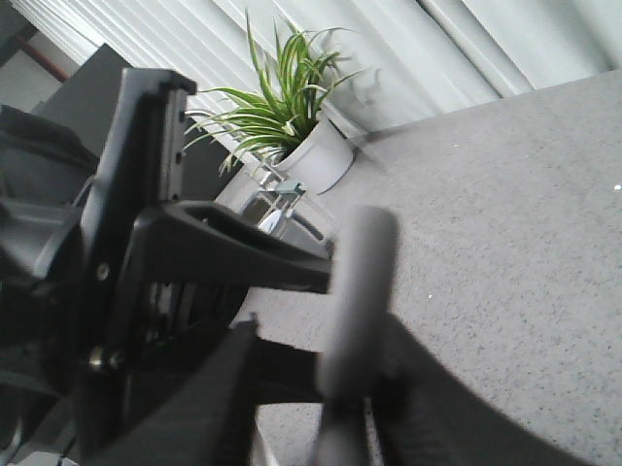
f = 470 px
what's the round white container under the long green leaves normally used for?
holding a plant
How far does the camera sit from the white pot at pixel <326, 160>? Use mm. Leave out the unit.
1097
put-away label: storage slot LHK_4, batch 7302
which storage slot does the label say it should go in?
the label says it should go in slot LHK_4.
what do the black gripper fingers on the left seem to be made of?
they seem to be made of black plastic.
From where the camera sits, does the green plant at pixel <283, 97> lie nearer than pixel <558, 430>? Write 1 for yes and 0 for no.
0
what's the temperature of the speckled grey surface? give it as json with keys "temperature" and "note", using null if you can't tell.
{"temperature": null, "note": "can't tell the temperature from a photo"}
